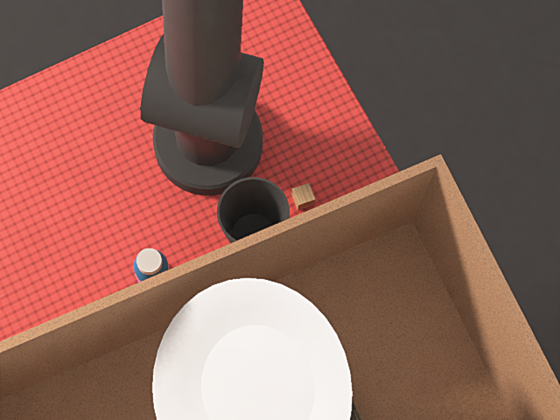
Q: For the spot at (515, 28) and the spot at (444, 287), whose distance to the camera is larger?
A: the spot at (515, 28)
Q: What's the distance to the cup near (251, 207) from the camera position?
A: 1.55 m
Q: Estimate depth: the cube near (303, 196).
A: 1.55 m
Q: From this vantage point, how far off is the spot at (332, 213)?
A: 1.35 m
